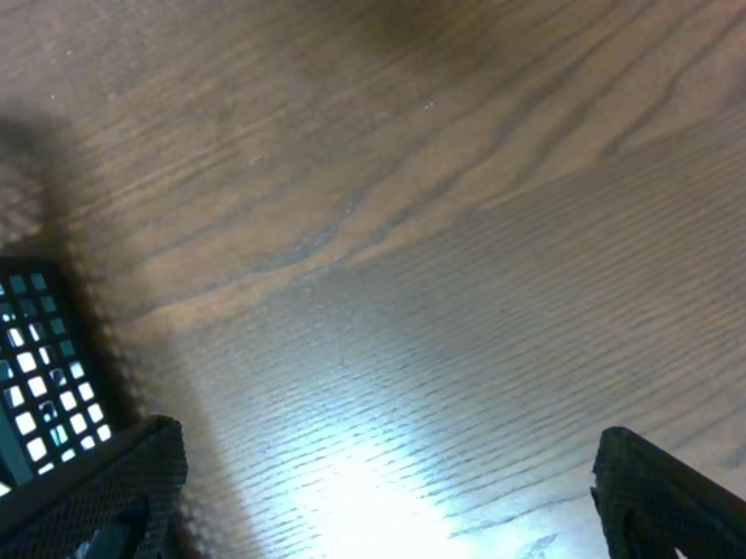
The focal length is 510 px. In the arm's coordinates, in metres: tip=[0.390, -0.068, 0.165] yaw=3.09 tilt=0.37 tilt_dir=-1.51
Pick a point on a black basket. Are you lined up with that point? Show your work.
Black basket: at (45, 409)
Going straight down, the gripper lands at: (401, 323)
Gap right in the image ~ -0.158 m
Gap up in the image ~ -0.033 m
Image right, in the arm's axes = (cos(yaw), sin(yaw)) = (cos(3.09), sin(3.09)) = (-0.999, 0.052)
Image up, in the arm's axes = (-sin(yaw), cos(yaw)) = (-0.052, -0.999)
Move = gap right * image right + gap up * image up = -0.158 * (-0.999, 0.052) + (-0.033) * (-0.052, -0.999) = (0.160, 0.025) m
Goal = tip + move = (0.390, -0.068) + (0.160, 0.025) = (0.550, -0.043) m
Distance to move = sqrt(0.160**2 + 0.025**2) = 0.162 m
Lined up (within 0.02 m)? 0.162 >= 0.02, so no
